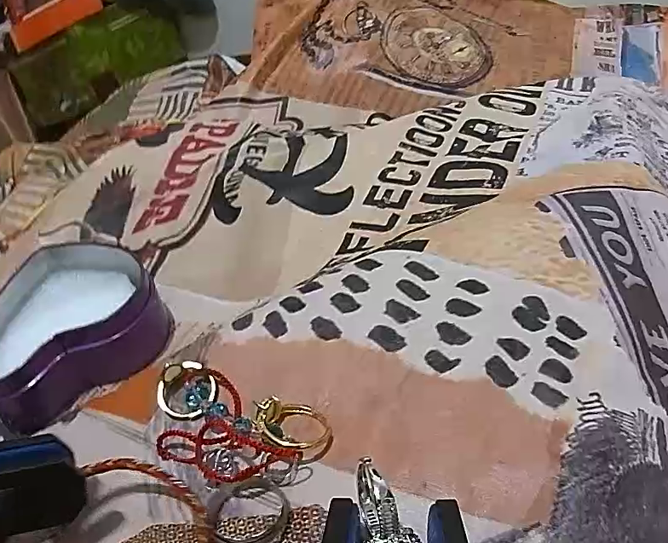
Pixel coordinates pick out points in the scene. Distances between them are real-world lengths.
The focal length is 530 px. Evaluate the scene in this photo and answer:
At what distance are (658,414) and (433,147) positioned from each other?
218mm

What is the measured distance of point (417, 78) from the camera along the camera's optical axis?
1.787ft

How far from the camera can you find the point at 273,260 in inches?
10.67

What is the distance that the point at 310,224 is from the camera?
282 millimetres

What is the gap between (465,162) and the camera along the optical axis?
29.1 centimetres

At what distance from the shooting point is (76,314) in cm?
23.6

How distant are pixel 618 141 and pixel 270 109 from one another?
0.375 metres

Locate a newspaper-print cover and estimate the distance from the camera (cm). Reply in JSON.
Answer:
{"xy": [658, 337], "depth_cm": 15.8}

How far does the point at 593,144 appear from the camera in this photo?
27.0cm

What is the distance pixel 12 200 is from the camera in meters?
0.826

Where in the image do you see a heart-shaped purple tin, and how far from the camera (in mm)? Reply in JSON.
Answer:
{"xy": [95, 362], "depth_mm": 219}

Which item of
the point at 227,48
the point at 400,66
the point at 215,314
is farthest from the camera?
the point at 227,48

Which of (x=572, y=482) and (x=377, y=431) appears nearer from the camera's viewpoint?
(x=572, y=482)

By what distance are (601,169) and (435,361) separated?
143 mm

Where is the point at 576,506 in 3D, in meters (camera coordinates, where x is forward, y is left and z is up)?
(0.110, -0.060, -0.056)

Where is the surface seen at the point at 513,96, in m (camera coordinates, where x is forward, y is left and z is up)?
(0.364, -0.128, 0.136)

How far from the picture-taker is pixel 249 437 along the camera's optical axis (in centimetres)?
14.4

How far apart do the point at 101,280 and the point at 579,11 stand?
2.464 feet

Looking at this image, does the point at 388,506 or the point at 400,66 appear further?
the point at 400,66
